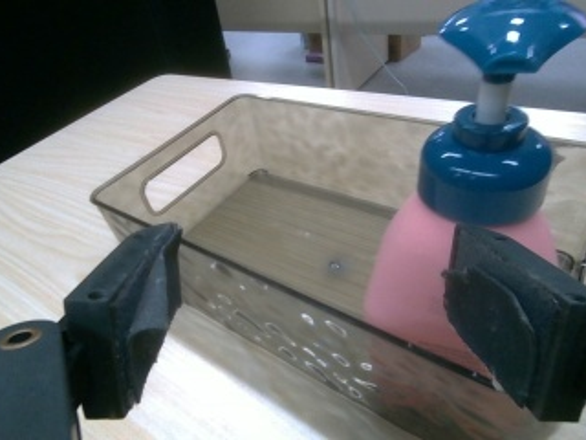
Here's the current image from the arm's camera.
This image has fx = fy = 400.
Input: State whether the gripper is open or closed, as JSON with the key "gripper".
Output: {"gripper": "open"}
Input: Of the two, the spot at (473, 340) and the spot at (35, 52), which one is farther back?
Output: spot at (35, 52)
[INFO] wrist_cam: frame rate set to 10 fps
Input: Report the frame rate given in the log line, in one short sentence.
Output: The frame rate is set to 10 fps.
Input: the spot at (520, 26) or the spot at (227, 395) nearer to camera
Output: spot at (520, 26)
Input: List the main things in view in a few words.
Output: Pump bottle, translucent bin, table, gripper fingers
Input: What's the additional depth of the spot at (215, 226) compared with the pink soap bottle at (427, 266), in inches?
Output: 7.4
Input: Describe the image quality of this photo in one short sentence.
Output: The photo is fairly clear but somewhat grainy and washed out in the bright areas.
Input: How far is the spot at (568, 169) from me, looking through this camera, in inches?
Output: 8.7
